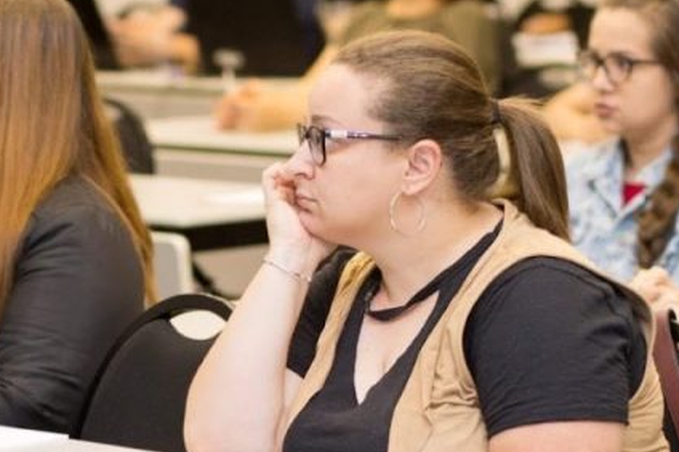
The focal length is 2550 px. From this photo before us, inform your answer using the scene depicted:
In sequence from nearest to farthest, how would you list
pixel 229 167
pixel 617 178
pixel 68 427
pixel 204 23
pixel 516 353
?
pixel 516 353 → pixel 68 427 → pixel 617 178 → pixel 229 167 → pixel 204 23

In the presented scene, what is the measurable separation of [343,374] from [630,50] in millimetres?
1714

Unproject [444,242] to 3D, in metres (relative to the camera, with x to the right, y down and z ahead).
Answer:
(0.12, 0.02, 3.03)

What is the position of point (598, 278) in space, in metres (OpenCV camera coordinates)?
(0.29, 0.06, 2.90)

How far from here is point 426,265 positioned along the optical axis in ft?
9.93

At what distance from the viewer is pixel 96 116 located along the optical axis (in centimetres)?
391

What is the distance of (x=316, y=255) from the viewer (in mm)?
3142

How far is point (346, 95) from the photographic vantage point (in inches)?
121

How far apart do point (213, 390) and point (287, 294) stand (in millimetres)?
151

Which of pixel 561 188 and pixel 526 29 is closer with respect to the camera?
pixel 561 188

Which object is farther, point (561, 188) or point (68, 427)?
point (68, 427)

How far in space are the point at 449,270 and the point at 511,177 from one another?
0.60 ft

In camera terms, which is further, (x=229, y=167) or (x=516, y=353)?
(x=229, y=167)

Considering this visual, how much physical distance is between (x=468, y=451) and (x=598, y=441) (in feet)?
0.54

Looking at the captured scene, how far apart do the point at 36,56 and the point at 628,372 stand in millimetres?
1321

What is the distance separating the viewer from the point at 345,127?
308 cm

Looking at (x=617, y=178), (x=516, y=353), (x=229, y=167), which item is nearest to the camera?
(x=516, y=353)

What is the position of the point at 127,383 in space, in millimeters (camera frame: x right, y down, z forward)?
(-290, 216, 3484)

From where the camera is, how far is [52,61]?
3.86 meters

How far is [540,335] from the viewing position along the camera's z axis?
283cm

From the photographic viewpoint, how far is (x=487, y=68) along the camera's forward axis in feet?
23.9

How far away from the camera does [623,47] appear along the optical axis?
4.63m

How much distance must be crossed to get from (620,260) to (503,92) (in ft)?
10.3
